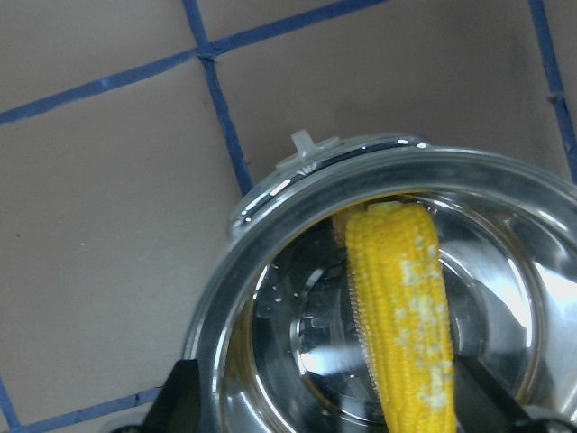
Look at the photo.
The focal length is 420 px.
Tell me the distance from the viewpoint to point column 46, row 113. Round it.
It's 32 cm away.
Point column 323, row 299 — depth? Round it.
That's 28 cm.
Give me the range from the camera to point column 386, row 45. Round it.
Close to 31 cm.
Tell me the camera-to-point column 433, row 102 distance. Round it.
It's about 31 cm away.
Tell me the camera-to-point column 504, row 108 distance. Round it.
The depth is 31 cm.
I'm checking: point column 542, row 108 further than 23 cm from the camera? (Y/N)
Y
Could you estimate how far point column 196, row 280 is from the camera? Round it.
Close to 33 cm.
